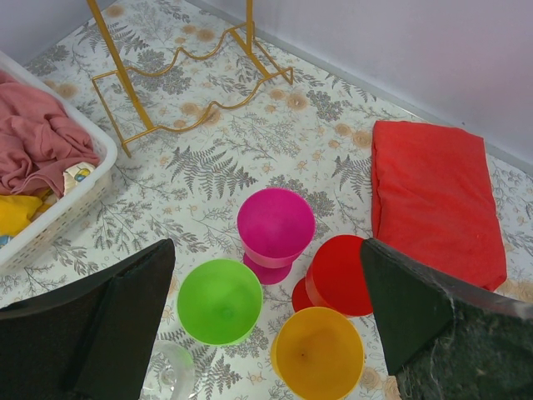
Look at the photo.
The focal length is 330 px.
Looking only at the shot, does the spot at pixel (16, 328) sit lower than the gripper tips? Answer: Yes.
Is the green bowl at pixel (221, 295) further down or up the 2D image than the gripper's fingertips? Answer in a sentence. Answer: In the 2D image, the green bowl at pixel (221, 295) appears further down.
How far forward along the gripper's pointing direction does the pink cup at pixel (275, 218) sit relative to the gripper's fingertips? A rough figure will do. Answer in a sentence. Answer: The remaining forward travel before the fingers are even with the pink cup at pixel (275, 218) is 17 centimetres.
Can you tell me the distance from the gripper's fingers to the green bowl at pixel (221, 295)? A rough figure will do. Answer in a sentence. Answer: From the fingertips, the distance to the green bowl at pixel (221, 295) comes to 26 centimetres.
